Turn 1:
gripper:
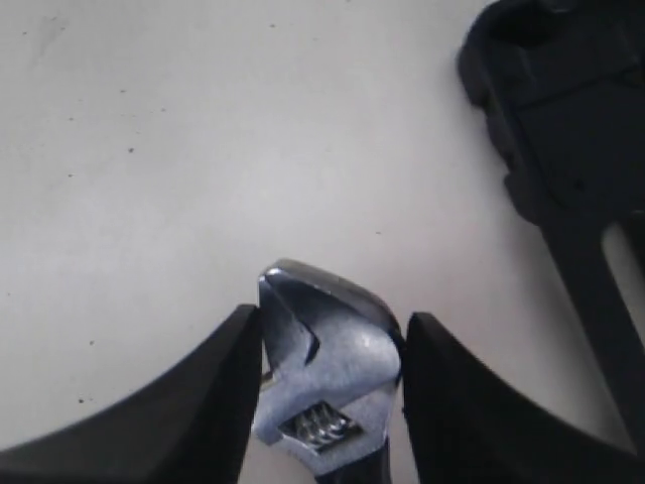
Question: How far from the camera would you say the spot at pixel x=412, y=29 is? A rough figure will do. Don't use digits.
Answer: Two hundred three millimetres.

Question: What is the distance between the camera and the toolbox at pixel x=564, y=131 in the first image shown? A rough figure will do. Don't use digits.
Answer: One hundred eighty millimetres.

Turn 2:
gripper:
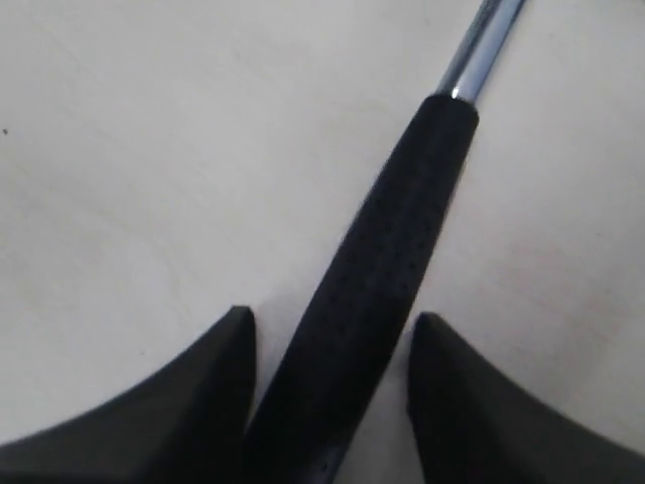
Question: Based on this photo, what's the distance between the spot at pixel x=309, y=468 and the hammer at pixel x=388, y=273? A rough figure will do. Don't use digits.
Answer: Forty-seven millimetres.

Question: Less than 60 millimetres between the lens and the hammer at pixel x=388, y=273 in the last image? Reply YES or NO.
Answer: NO.

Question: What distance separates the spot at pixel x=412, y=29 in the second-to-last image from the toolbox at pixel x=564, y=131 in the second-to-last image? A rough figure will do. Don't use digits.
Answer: Seventy-two millimetres.

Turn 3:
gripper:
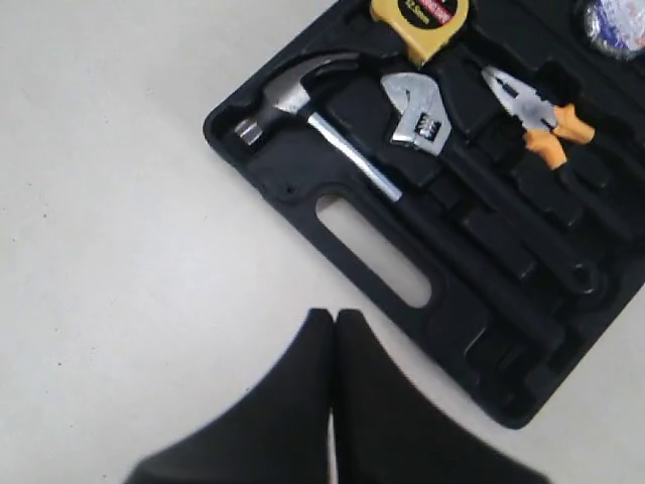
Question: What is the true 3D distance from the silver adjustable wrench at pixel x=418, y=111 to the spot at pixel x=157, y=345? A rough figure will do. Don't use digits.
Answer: Two hundred twenty-nine millimetres.

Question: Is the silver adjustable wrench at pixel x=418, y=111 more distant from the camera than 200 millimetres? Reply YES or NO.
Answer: YES.

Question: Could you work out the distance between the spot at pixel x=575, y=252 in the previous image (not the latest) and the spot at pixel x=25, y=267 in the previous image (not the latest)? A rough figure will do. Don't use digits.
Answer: One hundred fifty-three millimetres.

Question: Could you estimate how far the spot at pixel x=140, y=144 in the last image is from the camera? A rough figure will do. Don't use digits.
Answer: Three hundred forty millimetres.

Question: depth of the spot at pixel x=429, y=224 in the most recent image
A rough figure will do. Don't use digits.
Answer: Three hundred twenty-one millimetres.

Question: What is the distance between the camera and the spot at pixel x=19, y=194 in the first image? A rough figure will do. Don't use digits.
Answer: One hundred ninety-three millimetres.

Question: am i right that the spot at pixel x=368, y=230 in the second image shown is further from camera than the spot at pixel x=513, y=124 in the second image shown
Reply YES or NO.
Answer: NO.

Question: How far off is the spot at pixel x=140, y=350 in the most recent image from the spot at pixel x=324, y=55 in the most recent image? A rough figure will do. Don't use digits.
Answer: Two hundred twenty-eight millimetres.

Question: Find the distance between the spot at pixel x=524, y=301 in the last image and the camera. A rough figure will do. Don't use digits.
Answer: Three hundred seventeen millimetres.

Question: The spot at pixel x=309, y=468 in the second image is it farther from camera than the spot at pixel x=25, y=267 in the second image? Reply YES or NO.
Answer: NO.

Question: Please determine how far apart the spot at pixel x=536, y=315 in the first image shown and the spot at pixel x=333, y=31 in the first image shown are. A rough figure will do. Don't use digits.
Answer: One hundred thirty-nine millimetres.

